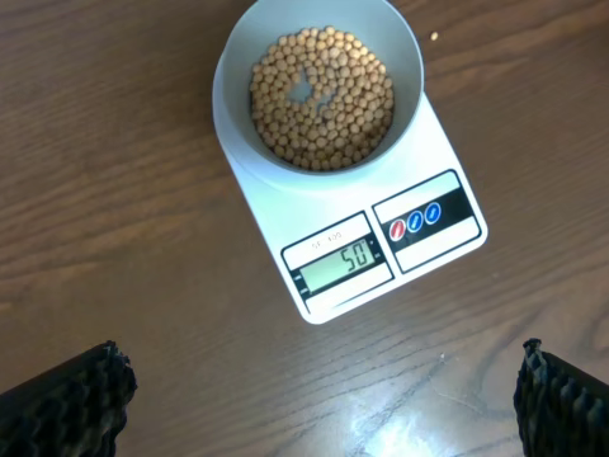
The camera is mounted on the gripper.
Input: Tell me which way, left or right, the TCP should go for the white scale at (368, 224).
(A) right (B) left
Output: A
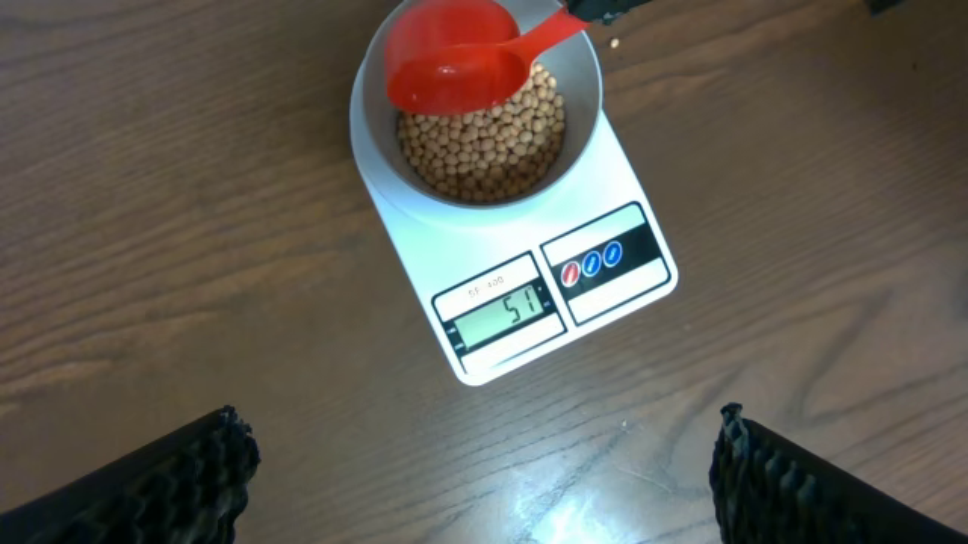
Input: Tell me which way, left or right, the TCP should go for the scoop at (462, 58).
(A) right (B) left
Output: B
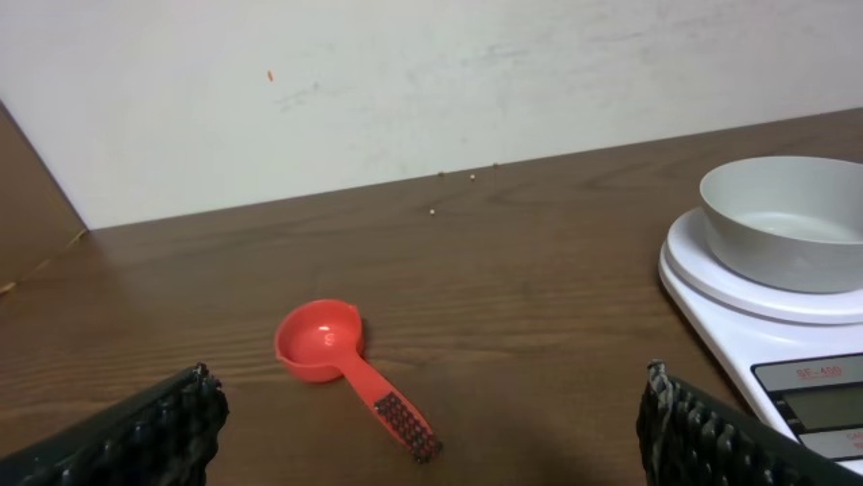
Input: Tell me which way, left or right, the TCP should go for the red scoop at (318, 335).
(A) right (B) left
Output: B
